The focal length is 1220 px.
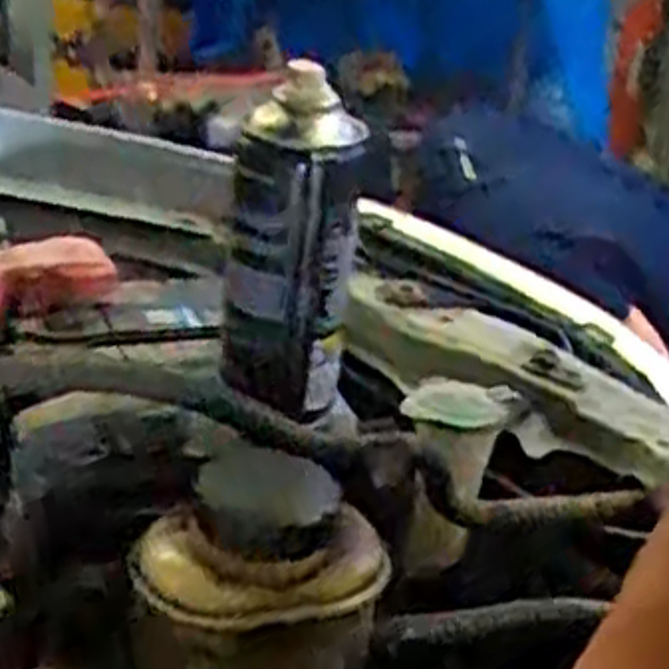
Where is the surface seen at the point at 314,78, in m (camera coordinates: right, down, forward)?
(-0.010, -0.128, 0.622)

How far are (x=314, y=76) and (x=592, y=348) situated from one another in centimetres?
30.4

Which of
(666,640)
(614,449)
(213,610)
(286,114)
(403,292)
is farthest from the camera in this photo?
(403,292)

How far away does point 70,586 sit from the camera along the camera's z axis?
0.585 meters

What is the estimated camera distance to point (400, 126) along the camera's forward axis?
2.566 meters

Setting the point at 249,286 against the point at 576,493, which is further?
the point at 576,493

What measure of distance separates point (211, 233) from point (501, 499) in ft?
1.025

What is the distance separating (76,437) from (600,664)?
28.8 centimetres

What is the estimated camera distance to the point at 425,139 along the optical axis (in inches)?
92.23

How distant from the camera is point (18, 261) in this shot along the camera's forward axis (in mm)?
762

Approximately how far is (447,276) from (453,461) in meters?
0.209

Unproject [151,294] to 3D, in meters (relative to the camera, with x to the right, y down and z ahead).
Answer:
(-0.125, -0.027, 0.829)

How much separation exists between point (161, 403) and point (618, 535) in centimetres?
28.9

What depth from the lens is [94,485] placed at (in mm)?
597

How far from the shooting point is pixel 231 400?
0.637m

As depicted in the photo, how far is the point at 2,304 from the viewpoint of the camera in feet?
2.427

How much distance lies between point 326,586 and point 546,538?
0.675 feet

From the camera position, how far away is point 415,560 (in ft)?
2.321

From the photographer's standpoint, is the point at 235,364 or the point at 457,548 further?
the point at 457,548

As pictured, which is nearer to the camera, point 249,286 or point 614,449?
point 249,286

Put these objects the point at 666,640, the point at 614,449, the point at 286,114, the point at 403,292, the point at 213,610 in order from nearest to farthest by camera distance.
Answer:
the point at 666,640
the point at 213,610
the point at 286,114
the point at 614,449
the point at 403,292

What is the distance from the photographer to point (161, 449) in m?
0.609

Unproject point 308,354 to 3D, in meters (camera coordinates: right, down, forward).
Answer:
(-0.014, 0.011, 0.648)
